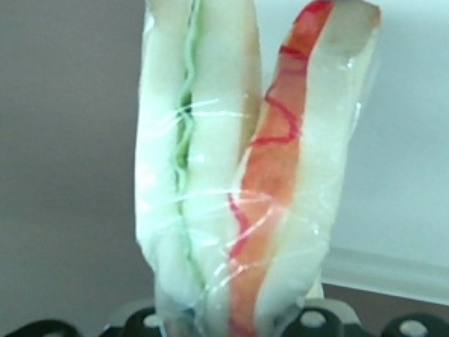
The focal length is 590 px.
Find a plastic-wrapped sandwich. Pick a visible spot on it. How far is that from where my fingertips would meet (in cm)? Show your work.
Where the fingertips would meet: at (241, 274), depth ≈ 16.3 cm
Plastic-wrapped sandwich: at (238, 167), depth ≈ 12.4 cm
Forward = object depth − fingertip depth = 12.4 − 16.3 = -3.9 cm
Right of the fingertips ≈ 0.3 cm
Down from the fingertips ≈ -3.5 cm
Distance = √(forward² + right² + down²) = √((-3.9)² + 0.3² + (-3.5)²) = 5.2 cm
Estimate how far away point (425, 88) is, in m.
0.314
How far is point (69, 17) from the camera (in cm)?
31.2
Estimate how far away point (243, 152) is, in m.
0.125
